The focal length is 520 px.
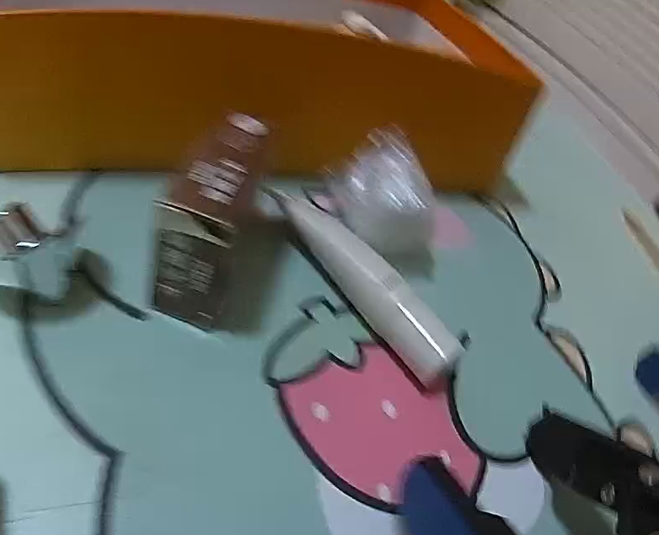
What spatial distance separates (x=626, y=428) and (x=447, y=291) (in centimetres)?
9.5

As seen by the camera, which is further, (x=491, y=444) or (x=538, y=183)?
(x=538, y=183)

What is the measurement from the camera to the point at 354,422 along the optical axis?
140 millimetres

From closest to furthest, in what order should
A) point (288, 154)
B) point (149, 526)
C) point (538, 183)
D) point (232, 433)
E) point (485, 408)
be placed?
point (149, 526) → point (232, 433) → point (485, 408) → point (288, 154) → point (538, 183)

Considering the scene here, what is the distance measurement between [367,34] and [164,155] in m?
0.15

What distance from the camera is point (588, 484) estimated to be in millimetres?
129

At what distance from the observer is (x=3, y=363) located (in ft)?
0.38

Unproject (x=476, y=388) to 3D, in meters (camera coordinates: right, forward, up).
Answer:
(0.050, 0.164, -0.038)

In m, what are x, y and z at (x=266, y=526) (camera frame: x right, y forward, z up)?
(-0.012, 0.111, -0.061)

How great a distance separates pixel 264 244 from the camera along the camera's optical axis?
0.584ft

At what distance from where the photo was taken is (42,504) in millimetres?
96

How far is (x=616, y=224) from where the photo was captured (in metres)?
0.30

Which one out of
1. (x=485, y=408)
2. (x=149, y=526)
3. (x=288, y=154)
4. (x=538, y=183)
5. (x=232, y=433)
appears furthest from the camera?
(x=538, y=183)

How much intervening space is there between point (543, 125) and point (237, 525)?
1.203 ft

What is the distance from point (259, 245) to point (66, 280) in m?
0.07

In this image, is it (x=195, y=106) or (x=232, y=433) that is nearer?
(x=232, y=433)

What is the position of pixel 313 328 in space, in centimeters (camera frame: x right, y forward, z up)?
(-0.5, 15.9, -1.9)

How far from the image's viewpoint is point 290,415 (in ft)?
0.44

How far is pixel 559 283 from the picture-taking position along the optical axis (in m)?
0.22

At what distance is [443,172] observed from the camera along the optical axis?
232 millimetres

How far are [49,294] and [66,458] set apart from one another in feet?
0.16

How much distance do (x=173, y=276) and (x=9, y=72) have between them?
0.305 feet

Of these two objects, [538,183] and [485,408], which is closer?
[485,408]
